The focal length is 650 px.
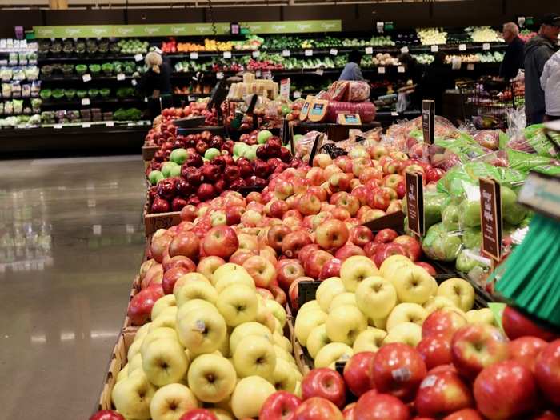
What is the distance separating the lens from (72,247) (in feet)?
20.1

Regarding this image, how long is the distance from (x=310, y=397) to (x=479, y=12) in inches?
490

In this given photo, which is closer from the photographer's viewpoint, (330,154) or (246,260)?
(246,260)

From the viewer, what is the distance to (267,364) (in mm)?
1599

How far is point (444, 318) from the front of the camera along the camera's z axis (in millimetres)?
1361

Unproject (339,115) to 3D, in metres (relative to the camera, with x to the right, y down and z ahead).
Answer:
(0.50, -0.79, 5.38)

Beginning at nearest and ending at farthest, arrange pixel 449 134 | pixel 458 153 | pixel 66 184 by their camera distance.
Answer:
pixel 458 153 < pixel 449 134 < pixel 66 184

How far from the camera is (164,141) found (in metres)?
7.03

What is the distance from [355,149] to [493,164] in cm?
139

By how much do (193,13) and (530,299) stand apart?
1230 centimetres

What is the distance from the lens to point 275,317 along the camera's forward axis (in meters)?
2.13

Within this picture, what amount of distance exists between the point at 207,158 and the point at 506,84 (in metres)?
4.40

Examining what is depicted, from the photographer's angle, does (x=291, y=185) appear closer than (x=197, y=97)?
Yes

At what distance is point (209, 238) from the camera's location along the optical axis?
2.55 metres

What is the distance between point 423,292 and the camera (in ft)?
6.03

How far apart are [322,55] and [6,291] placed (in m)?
9.01

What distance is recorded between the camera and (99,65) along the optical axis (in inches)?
490

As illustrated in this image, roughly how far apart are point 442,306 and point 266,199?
1.99 m

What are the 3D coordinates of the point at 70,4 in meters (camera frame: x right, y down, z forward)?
(-4.23, -4.14, 12.99)

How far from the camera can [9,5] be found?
12.8 metres

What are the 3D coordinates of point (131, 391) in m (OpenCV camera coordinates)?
(-0.37, 0.45, 1.59)

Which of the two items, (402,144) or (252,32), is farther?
(252,32)

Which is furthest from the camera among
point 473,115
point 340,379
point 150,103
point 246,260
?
point 150,103
